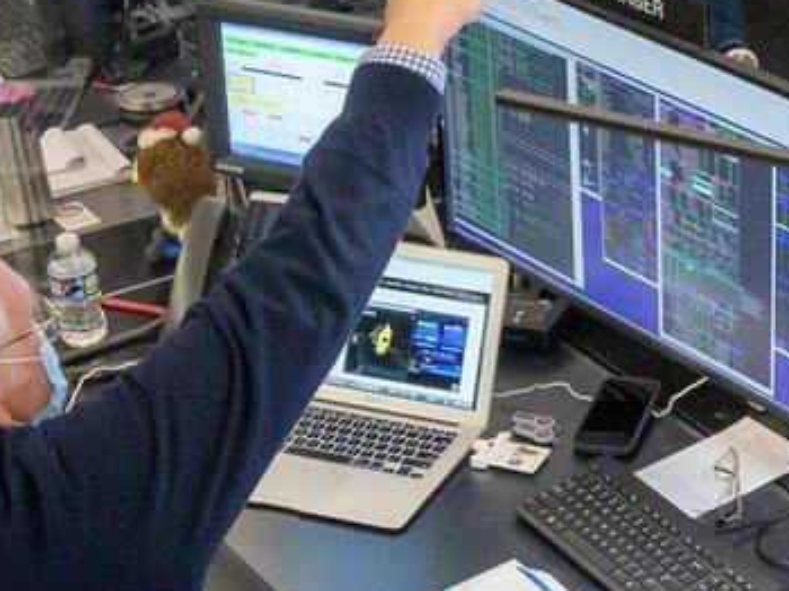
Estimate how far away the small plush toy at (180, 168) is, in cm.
287.5
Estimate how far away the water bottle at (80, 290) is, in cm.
273.6
